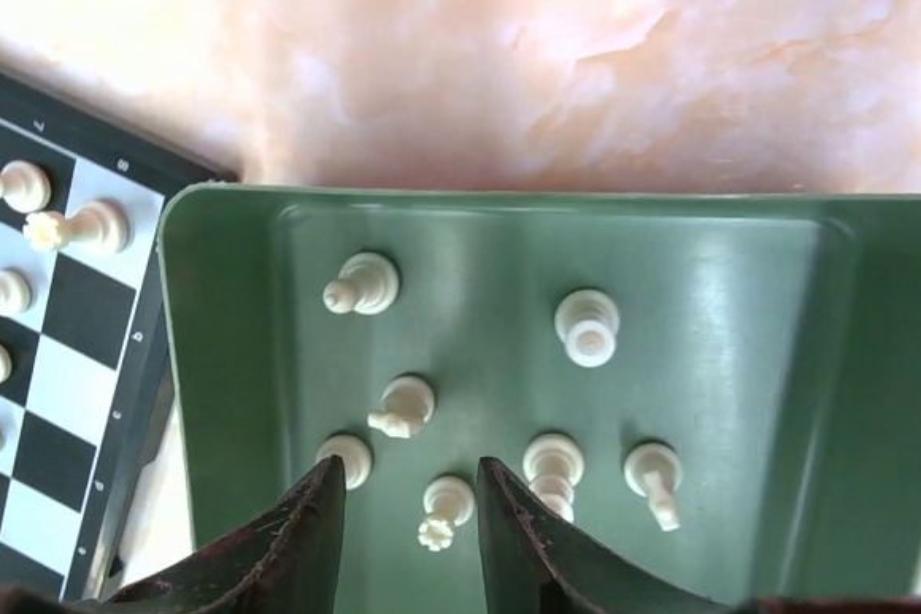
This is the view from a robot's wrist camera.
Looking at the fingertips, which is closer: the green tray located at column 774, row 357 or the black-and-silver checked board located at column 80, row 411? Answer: green tray
